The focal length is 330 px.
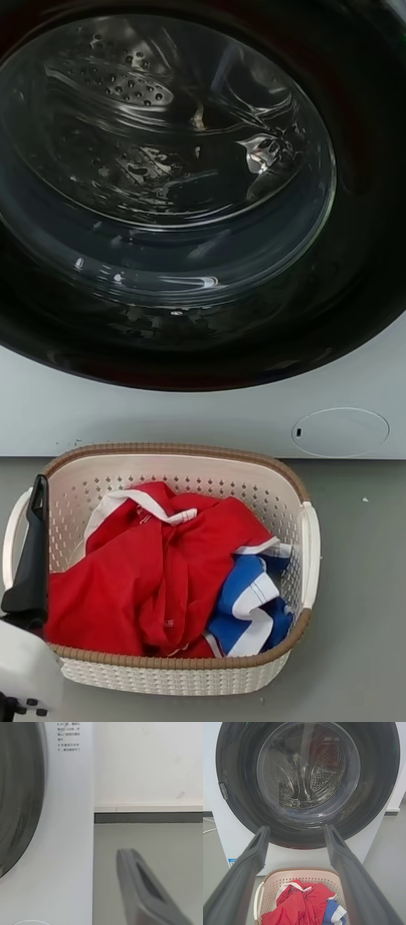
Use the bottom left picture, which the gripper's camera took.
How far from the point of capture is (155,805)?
115.6 cm

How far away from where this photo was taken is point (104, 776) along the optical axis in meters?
1.09

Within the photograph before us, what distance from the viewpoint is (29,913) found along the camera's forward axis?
23.43 inches

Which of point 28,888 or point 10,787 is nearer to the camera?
point 10,787

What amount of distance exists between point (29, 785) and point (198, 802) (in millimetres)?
860

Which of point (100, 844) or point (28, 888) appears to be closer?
point (28, 888)

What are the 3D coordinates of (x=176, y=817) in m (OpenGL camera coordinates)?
(0.247, 0.019, -1.179)

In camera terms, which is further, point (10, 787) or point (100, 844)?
point (100, 844)

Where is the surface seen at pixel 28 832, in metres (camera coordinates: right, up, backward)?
(-0.099, -0.012, -0.435)

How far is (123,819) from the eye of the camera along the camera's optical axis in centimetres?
118.0

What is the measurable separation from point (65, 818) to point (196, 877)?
58.1cm

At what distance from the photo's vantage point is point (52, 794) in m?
0.47

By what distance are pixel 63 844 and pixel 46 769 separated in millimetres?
146

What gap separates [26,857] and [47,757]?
176 mm

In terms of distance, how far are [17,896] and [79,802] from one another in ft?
0.73

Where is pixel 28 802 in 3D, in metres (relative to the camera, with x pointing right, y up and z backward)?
(-0.094, 0.027, -0.411)

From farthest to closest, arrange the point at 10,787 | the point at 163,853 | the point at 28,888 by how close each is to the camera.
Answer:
the point at 163,853
the point at 28,888
the point at 10,787

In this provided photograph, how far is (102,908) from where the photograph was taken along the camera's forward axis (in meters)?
0.83

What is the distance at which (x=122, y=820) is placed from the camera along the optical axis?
1.18 meters

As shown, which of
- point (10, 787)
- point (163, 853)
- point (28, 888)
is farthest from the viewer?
point (163, 853)

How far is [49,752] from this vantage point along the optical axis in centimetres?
43.5

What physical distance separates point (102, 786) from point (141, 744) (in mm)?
177

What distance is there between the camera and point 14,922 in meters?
0.61
